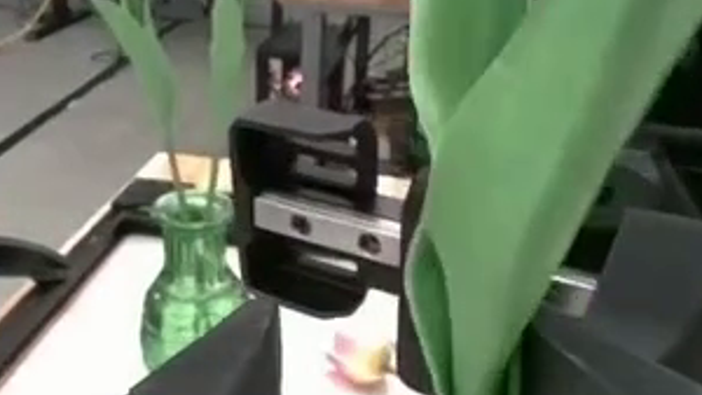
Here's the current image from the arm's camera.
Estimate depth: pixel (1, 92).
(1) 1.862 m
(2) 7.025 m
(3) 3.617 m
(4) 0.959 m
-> (3)
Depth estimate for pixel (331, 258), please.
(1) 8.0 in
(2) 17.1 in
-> (1)
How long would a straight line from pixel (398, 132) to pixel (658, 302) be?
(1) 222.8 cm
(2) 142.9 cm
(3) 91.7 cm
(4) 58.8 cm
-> (1)
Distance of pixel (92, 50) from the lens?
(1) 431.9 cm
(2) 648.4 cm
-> (1)
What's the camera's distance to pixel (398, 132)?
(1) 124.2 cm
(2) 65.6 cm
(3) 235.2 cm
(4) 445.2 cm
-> (3)
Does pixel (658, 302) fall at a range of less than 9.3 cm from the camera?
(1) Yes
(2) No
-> (2)
